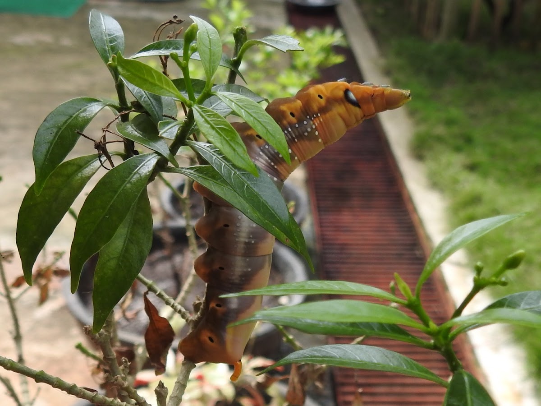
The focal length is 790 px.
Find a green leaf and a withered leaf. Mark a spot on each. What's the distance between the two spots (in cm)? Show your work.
Green leaf: pixel (347, 329), depth ≈ 16.8 cm
Withered leaf: pixel (157, 336), depth ≈ 20.9 cm
Gap across the image ≈ 4.7 cm
Depth gap = 20.9 − 16.8 = 4.1 cm
Straight-line distance = √(gap across the image² + depth gap²) = √(4.7² + 4.1²) = 6.2 cm
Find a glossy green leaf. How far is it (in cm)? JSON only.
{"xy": [338, 312], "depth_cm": 15.4}
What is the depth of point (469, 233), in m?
0.182
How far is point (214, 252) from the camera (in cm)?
19.1
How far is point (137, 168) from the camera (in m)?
0.167
